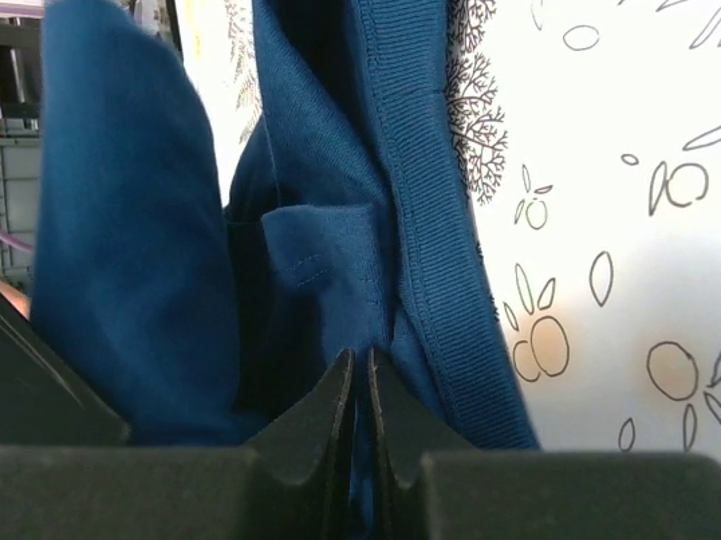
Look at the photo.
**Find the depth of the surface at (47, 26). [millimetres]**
128mm.

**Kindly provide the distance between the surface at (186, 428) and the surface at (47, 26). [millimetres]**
102mm.

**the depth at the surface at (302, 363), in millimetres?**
165mm.

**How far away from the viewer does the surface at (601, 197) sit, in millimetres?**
83mm.

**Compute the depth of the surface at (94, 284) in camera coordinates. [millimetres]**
120mm.

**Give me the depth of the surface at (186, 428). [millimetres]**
122mm.

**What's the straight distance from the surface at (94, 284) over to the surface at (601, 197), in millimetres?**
107mm.

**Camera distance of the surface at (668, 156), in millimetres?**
73mm.

